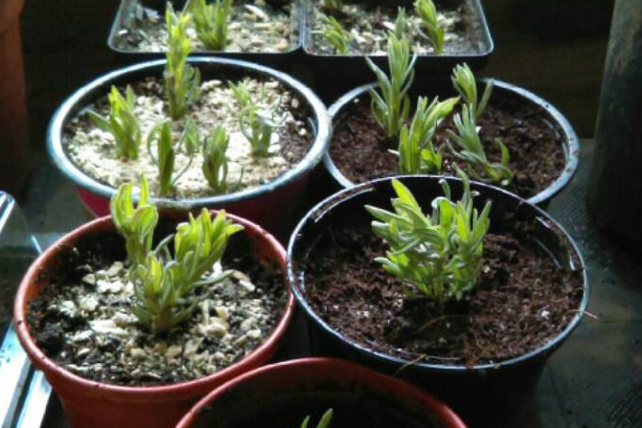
Please tell me how long the pot rim seen at <424, 364> is. A rough figure will do. Reply in plain English. Around 0.10 m long.
gripper aperture needed for the small seedling sprout seen at <164, 267>? A rough figure will do. Reply in plain English. 0.04 m wide.
How long is the black plastic pot seen at <424, 193>, measured along its longest visible side? A rough figure will do. Reply in plain English. 0.10 m, roughly.
distance camera the small seedling sprout seen at <164, 267>
A rough figure will do. Reply in plain English. Maybe 0.43 m.
